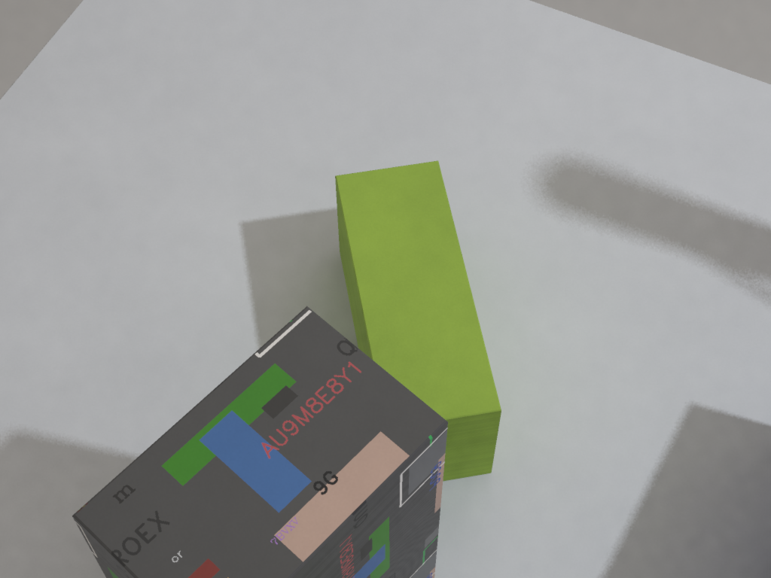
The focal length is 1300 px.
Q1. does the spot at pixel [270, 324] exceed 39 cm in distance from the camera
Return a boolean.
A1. True

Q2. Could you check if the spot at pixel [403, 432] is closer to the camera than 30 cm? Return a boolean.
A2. False

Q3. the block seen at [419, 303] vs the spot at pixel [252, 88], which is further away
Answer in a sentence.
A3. The farther one is the spot at pixel [252, 88].

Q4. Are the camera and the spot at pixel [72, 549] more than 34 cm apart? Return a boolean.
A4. True

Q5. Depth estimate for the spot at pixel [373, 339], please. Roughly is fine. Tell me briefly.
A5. Close to 53 cm.

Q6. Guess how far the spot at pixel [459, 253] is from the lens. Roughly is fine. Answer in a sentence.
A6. Its depth is about 56 cm.

